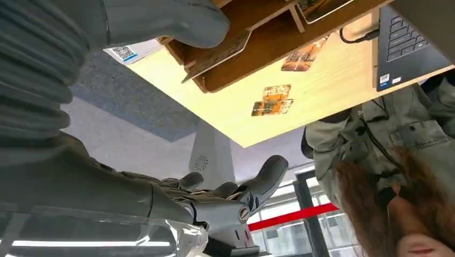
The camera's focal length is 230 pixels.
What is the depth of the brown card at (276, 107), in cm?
53.5
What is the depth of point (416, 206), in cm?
67.1
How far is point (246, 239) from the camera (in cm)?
124.8
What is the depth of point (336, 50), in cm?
39.5
